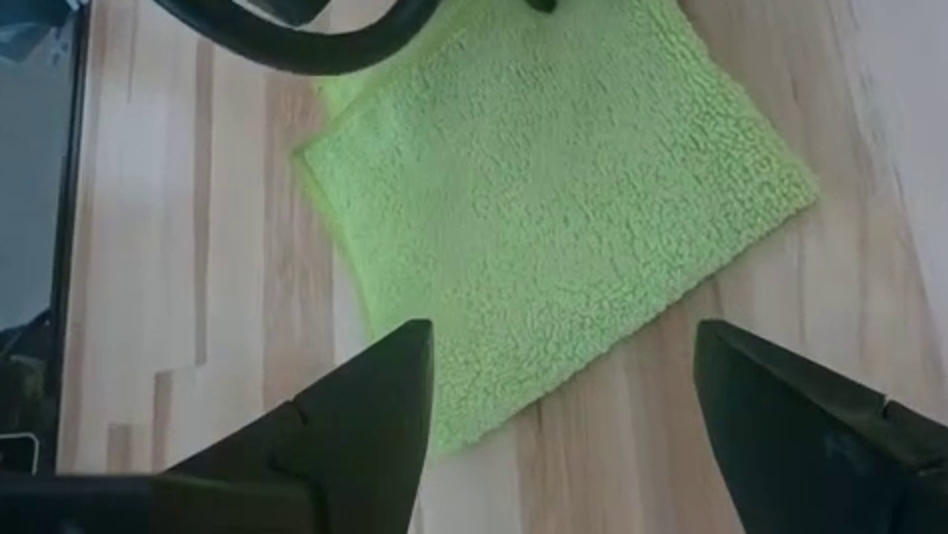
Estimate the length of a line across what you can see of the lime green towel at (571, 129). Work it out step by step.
True span ≈ 16.6 cm
Opposite edges: (358, 285), (697, 37)
Span in pixels = √((697 − 358)² + (285 − 37)²) = 420 px
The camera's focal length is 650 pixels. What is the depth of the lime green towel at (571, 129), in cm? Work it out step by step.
Distance from the camera = focal length × true span / span in pixels = 650 × 16.6 / 420 = 25.7 cm
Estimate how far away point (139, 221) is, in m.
0.378
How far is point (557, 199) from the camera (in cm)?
23.4
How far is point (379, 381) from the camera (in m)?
0.081
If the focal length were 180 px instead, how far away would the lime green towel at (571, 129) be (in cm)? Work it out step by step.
Distance from the camera = focal length × true span / span in pixels = 180 × 16.6 / 420 = 7.1 cm
